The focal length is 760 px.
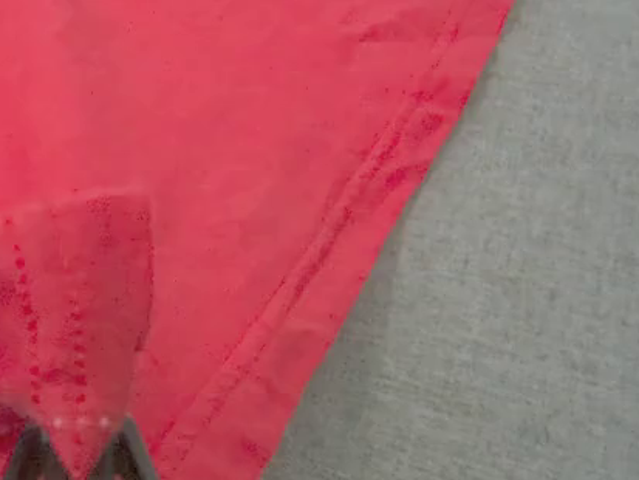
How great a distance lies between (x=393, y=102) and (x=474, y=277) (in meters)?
0.066

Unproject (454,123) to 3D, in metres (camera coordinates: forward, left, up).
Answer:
(0.253, -0.036, 0.032)

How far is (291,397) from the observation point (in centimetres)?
18.9

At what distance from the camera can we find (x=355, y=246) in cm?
22.0

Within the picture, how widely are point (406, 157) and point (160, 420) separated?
110mm

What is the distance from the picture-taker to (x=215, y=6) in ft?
0.955

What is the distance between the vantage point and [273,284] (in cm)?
20.8

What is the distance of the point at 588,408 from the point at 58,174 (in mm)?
152

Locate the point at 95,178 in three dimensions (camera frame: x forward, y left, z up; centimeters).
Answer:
(22.3, 6.4, 1.9)

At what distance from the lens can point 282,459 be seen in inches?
7.05

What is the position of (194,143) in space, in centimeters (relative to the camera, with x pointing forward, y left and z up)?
(24.2, 3.8, 3.0)

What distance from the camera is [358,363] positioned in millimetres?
198

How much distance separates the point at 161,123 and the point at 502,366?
0.123 metres

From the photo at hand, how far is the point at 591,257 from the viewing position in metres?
0.227

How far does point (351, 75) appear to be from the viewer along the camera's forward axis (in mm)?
267

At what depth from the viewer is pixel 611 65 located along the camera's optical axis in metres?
0.281

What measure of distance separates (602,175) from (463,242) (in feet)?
0.155
